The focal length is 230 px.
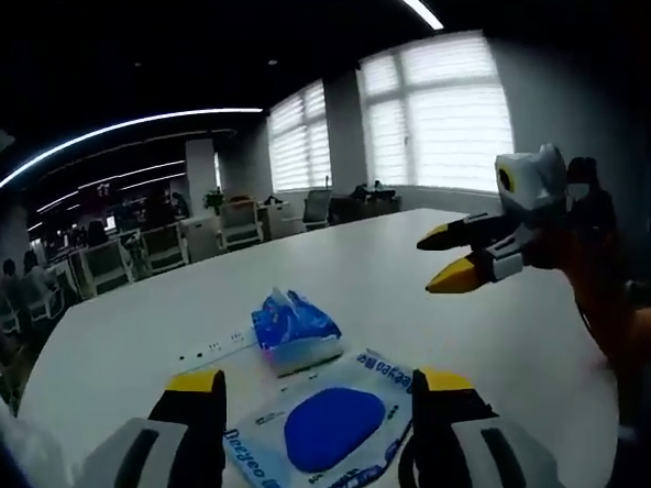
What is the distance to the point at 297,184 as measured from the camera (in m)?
4.154

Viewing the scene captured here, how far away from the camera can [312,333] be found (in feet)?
0.943

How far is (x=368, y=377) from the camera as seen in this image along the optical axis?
243 millimetres

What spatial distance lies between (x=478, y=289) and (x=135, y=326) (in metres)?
0.791

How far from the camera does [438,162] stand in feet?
6.583

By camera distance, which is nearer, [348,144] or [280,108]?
[348,144]

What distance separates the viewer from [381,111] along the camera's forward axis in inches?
95.04

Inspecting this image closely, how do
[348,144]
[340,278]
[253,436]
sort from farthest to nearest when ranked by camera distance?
[348,144] > [340,278] > [253,436]

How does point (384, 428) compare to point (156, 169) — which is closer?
point (384, 428)

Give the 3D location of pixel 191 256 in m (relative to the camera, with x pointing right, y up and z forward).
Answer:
(-1.854, -0.140, 2.849)

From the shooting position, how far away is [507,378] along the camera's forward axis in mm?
193

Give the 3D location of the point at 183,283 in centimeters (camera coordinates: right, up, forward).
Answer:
(-44.4, -11.2, 62.0)

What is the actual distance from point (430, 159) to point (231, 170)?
5.259 m

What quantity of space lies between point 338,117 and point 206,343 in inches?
129.48

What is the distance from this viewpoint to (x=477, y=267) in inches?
6.99

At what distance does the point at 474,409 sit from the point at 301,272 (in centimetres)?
59.1

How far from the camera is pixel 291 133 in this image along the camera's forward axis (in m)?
3.998

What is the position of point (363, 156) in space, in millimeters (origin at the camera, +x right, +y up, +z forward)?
(470, 1101, 2747)

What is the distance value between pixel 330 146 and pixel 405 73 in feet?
5.122

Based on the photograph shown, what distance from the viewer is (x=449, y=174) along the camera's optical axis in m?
1.943

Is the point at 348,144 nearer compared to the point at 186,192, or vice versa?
the point at 348,144

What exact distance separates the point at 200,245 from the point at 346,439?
10.785ft

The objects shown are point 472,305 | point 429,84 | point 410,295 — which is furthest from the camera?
point 429,84
